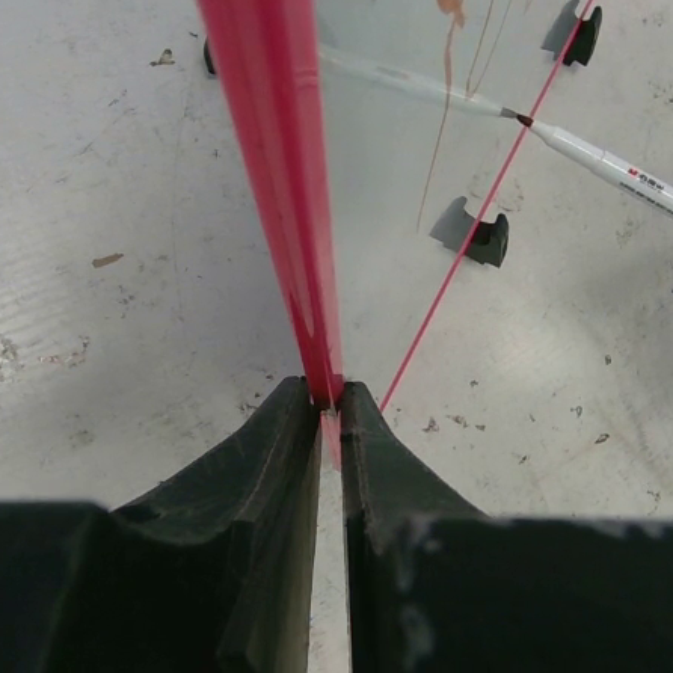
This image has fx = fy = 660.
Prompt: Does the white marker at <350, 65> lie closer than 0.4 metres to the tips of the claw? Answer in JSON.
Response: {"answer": true}

